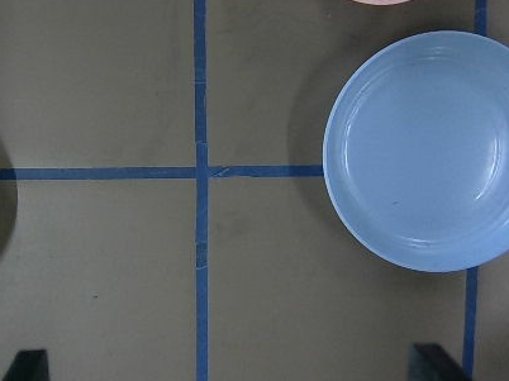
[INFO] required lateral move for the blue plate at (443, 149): right
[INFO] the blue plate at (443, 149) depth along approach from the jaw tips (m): 0.35
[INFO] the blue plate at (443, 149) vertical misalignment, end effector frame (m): 0.02 up
